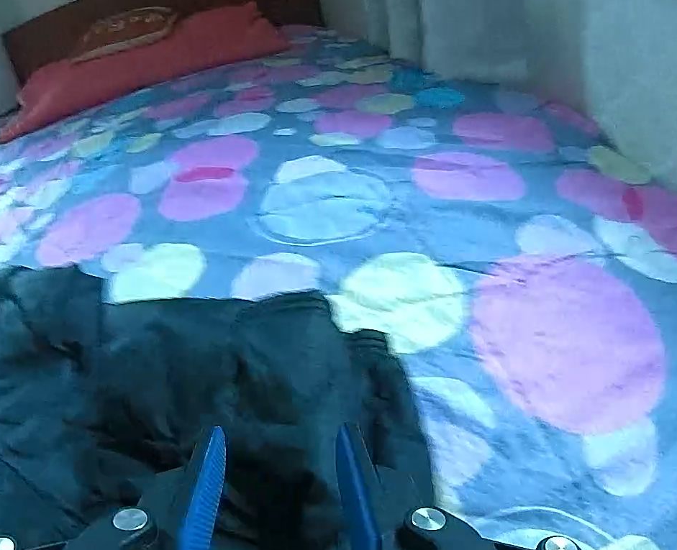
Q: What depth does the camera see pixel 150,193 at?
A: 54.4 cm
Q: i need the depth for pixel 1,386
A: 16.6 cm
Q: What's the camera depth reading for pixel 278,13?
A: 153.4 cm
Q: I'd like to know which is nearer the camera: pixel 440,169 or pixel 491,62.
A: Pixel 440,169
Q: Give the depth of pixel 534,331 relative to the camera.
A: 30.6 cm
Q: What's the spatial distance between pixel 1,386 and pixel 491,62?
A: 73.8 cm
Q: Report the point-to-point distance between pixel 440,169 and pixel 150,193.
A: 37.0 cm
